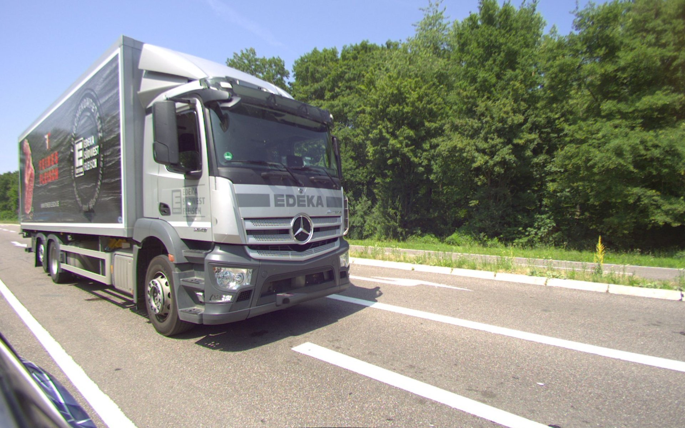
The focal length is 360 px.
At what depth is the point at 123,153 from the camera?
494 centimetres

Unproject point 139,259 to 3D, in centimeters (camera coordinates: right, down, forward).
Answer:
(-281, 64, 506)

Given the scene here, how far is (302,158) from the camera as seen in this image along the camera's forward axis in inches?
186

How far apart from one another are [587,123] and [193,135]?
2064cm

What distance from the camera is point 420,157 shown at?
2468 centimetres

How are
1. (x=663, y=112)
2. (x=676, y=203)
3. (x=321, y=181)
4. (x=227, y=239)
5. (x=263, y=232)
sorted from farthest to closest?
(x=663, y=112) → (x=676, y=203) → (x=321, y=181) → (x=263, y=232) → (x=227, y=239)

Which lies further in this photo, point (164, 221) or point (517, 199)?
point (517, 199)

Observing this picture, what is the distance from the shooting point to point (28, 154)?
942 centimetres

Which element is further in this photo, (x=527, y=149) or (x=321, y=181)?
(x=527, y=149)

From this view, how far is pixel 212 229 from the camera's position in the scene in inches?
149

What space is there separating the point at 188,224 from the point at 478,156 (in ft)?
66.5

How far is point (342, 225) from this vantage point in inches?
207

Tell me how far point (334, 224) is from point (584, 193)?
2316 cm

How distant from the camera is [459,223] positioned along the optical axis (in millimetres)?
29922

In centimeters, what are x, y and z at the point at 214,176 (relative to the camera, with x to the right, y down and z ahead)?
(-134, -39, 387)

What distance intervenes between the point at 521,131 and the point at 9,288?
906 inches

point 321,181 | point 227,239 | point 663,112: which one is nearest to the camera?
point 227,239

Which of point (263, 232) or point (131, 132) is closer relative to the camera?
point (263, 232)

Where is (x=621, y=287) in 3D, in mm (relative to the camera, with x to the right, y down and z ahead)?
(5124, 1305, 6416)

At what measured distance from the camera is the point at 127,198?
497 centimetres

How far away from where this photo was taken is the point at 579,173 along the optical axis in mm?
20603

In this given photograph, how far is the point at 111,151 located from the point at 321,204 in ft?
9.87

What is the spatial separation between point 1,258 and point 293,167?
48.5 ft
